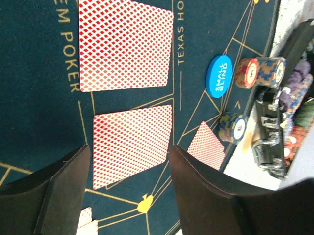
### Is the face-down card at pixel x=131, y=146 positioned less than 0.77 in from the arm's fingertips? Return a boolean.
False

